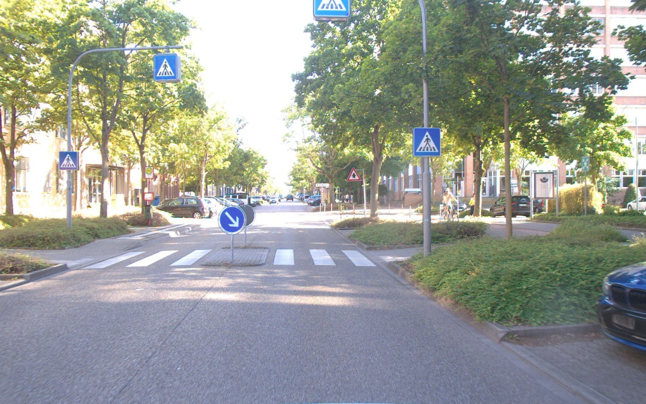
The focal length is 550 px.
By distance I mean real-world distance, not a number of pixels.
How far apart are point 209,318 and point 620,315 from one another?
473cm

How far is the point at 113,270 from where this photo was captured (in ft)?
40.9

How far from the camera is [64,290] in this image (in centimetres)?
974

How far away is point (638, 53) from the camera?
1152 cm

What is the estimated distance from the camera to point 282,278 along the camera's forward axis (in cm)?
1093

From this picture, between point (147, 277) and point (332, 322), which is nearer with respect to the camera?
point (332, 322)

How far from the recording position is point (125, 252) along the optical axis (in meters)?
16.9

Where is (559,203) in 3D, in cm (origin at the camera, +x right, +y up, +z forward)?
(1289, -7, 2988)

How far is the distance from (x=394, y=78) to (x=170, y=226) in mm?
15368

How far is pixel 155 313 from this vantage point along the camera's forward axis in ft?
24.6

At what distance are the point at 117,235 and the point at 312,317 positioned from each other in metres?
16.5

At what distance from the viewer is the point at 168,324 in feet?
22.6

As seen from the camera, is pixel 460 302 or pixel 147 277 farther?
pixel 147 277

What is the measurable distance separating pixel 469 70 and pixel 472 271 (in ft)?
22.1

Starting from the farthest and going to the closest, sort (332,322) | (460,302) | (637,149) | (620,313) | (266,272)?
(637,149), (266,272), (460,302), (332,322), (620,313)

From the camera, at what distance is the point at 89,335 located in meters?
6.38

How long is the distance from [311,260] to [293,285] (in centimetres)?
388

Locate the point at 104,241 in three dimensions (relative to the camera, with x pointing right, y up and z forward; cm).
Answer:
(-764, -130, 1927)

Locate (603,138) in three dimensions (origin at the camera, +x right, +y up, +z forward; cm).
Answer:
(2013, 436, 3923)

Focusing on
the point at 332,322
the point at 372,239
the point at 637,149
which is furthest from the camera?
the point at 637,149

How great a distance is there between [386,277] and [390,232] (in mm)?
7544

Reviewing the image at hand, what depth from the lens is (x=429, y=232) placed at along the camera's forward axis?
1795 cm

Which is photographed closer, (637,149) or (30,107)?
(30,107)
